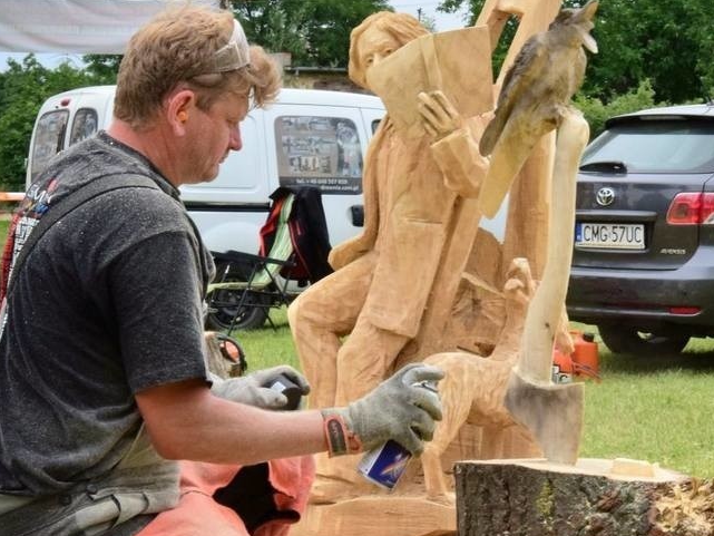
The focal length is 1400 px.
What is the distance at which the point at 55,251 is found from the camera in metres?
2.56

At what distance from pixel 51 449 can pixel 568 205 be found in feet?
5.20

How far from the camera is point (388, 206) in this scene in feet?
15.9

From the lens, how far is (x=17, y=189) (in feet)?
98.9

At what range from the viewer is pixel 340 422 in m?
2.69

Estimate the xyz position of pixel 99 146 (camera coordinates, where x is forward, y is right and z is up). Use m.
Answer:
(2.70, -0.50, 0.23)

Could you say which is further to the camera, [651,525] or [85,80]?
[85,80]

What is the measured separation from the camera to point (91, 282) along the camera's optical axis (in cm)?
253

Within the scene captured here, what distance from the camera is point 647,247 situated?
827 cm

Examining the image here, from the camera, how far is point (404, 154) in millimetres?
4744

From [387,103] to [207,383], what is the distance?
214 centimetres

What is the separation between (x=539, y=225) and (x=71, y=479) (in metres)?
2.55

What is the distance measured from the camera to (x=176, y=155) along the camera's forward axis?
2.71 meters

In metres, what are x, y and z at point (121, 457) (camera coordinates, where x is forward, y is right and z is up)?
(2.70, -0.45, -0.37)

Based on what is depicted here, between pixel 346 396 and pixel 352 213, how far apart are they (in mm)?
7365

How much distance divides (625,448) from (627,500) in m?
3.01

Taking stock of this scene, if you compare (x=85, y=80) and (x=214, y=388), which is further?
(x=85, y=80)

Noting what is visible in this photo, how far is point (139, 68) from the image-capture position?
2623mm

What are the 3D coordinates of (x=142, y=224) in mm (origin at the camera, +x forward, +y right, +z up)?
(2519, -387, 78)

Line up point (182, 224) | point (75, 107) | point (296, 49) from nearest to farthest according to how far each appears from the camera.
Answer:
point (182, 224), point (75, 107), point (296, 49)

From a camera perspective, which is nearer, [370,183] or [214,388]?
[214,388]

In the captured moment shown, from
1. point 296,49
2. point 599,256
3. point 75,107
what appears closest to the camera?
point 599,256

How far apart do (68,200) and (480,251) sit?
2.64m
